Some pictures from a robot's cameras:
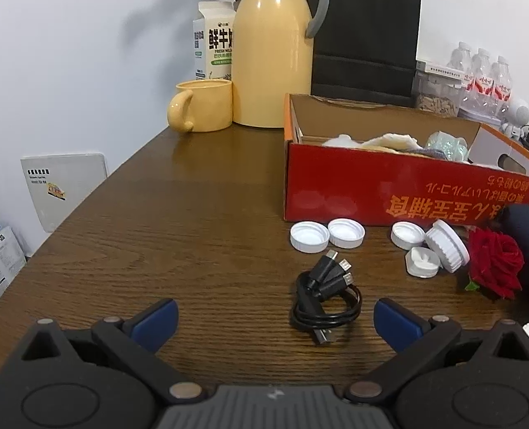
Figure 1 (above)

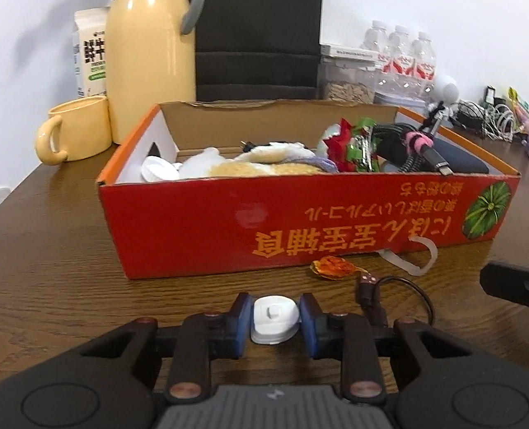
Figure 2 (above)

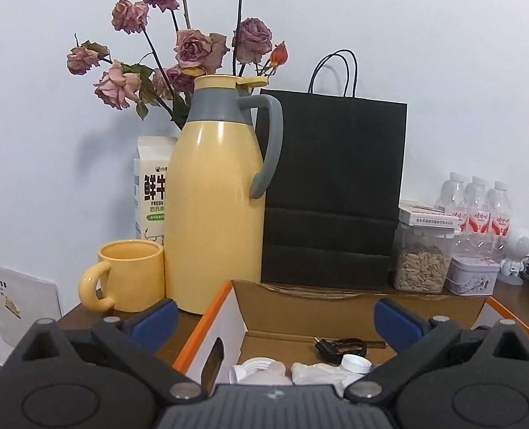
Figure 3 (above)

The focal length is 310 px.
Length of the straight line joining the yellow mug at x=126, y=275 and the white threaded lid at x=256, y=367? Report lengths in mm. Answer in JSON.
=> {"answer_mm": 219}
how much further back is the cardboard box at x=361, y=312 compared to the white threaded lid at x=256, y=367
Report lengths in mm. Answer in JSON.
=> {"answer_mm": 82}
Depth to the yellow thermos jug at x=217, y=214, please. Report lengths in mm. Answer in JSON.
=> {"answer_mm": 374}
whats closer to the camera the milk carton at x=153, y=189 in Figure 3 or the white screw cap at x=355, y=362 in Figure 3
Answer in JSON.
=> {"answer": "white screw cap"}
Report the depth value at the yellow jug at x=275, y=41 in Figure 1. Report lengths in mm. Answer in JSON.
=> {"answer_mm": 428}
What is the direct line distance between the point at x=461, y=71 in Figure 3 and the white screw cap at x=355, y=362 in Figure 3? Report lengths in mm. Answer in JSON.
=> {"answer_mm": 649}
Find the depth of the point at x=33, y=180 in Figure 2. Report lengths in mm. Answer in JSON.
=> {"answer_mm": 336}
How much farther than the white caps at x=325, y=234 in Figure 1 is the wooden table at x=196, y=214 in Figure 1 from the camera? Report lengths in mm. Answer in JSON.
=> {"answer_mm": 41}
